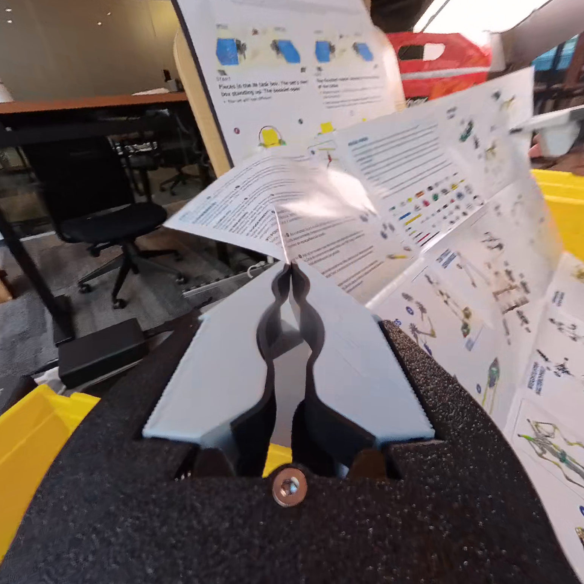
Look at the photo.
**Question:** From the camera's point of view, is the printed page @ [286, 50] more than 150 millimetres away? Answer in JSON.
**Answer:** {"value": true}

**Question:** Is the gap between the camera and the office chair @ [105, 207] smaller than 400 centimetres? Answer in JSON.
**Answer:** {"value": true}

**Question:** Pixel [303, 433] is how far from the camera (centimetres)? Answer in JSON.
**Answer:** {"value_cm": 29.4}

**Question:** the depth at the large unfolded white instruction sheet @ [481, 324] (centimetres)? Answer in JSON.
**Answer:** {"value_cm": 27.0}

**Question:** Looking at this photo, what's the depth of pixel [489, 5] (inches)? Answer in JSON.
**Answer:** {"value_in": 21.2}

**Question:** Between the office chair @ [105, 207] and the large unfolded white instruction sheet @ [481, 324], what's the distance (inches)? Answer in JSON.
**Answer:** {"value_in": 86.7}

